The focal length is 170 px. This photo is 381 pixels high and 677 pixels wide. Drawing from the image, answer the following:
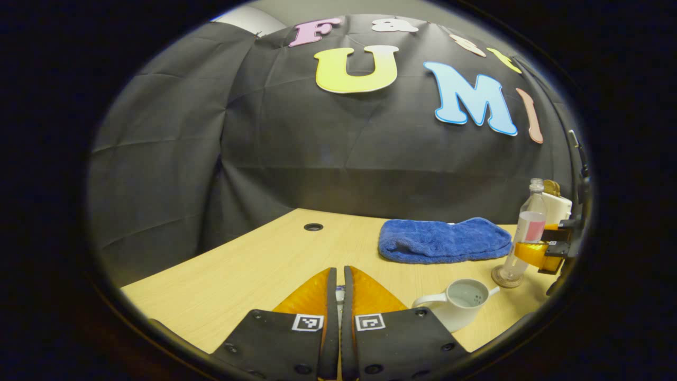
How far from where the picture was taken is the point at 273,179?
2.182 feet

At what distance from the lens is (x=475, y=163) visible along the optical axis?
1.428 feet

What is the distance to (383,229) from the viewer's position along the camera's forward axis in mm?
450

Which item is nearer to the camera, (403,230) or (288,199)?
(403,230)

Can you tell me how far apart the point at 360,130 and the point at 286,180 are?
1.174 ft

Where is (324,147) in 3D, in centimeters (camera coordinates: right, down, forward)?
(-5.2, -19.2, 57.8)

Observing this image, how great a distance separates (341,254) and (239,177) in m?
0.611

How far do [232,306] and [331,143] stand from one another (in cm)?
58.3

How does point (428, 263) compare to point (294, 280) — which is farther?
point (428, 263)

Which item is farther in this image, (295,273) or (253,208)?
(253,208)

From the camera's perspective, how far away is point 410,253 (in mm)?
321

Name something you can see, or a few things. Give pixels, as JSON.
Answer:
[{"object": "small lid", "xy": [340, 292]}, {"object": "pale ceramic teapot", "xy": [457, 304]}]

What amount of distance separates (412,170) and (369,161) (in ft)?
0.487

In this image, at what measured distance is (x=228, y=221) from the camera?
0.727m

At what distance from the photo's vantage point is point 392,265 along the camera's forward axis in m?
0.305

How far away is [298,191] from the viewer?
25.78 inches

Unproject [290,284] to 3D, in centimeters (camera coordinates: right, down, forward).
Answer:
(-8.3, 17.4, 24.2)

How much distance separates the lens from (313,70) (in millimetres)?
520
